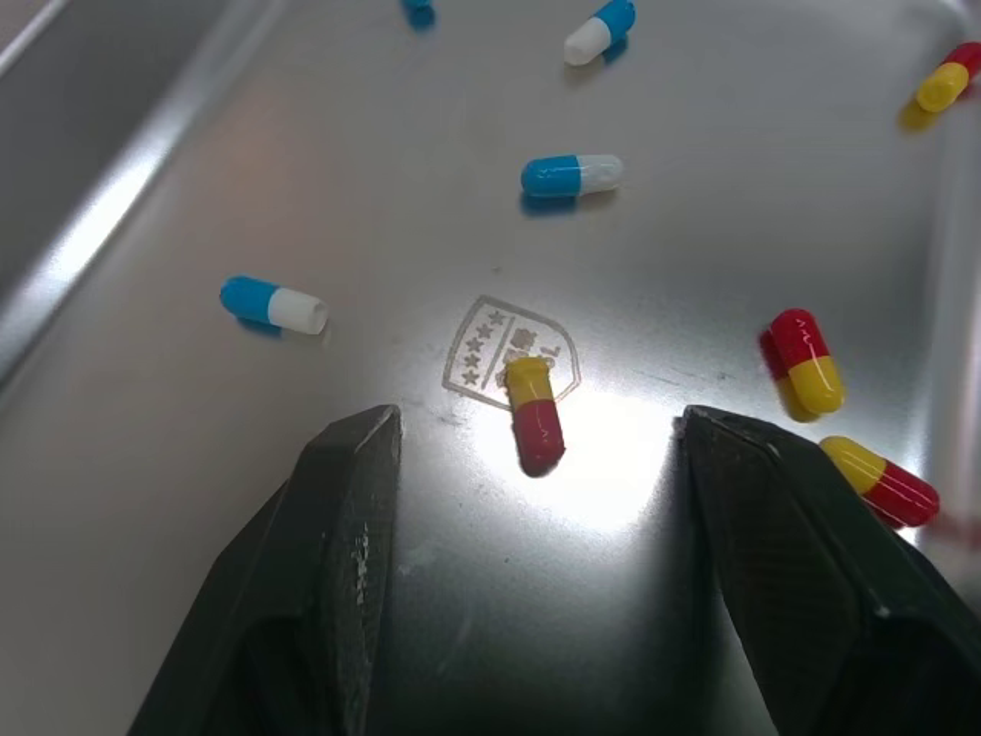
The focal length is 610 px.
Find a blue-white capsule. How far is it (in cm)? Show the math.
Pixel: (253, 299)
Endpoints: (221, 291), (326, 319)
Size in pixels = √((326 - 221)² + (319 - 291)²) = 109 px
True size ≈ 1.9 cm
Depth = focal length × true size / size in pixels = 610 × 1.9 / 109 = 10.6 cm
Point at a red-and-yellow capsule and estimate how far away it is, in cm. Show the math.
Pixel: (529, 390)
Endpoints: (522, 358), (546, 472)
Size in pixels = √((546 - 522)² + (472 - 358)²) = 116 px
True size ≈ 2.1 cm
Depth = focal length × true size / size in pixels = 610 × 2.1 / 116 = 11.0 cm
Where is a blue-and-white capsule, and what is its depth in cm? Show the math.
Pixel: (560, 175)
Endpoints: (521, 176), (621, 176)
Size in pixels = 621 - 521 = 100 px
True size ≈ 2.1 cm
Depth = focal length × true size / size in pixels = 610 × 2.1 / 100 = 12.8 cm
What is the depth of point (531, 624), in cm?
9.7
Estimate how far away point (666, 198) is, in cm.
12.6
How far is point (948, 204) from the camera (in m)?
0.123
